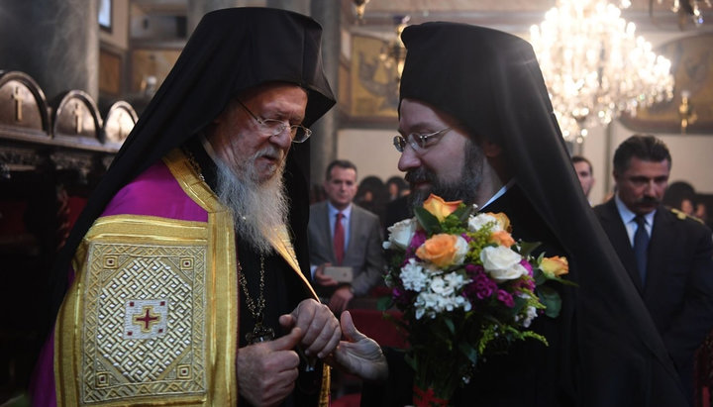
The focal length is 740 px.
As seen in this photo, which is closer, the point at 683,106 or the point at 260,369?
the point at 260,369

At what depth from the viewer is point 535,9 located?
62.6 feet

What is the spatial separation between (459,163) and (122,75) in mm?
14953

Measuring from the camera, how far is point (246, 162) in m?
2.58

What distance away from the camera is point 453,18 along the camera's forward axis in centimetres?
1909

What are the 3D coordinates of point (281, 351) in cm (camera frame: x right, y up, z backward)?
(-22, -43, -215)

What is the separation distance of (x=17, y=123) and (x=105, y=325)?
266 centimetres

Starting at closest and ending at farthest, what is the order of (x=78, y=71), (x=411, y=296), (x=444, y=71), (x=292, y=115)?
(x=411, y=296)
(x=444, y=71)
(x=292, y=115)
(x=78, y=71)

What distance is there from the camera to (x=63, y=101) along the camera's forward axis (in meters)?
4.76

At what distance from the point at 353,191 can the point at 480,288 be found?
16.6 feet

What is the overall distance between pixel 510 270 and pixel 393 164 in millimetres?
18215

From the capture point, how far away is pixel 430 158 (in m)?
2.27

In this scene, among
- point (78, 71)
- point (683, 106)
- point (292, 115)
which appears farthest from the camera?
point (683, 106)

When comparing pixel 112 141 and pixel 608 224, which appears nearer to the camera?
pixel 608 224

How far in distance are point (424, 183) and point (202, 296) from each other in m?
0.76

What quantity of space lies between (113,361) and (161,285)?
255 mm

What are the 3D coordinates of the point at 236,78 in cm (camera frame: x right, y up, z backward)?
(-41, 42, -249)

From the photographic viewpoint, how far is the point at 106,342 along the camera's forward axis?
6.71 ft

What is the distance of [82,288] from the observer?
2072mm

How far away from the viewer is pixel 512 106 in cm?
207

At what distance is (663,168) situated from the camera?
425 cm

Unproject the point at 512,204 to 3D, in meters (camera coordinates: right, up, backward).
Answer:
(0.45, 0.00, -2.15)

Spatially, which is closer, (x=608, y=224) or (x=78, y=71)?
(x=608, y=224)
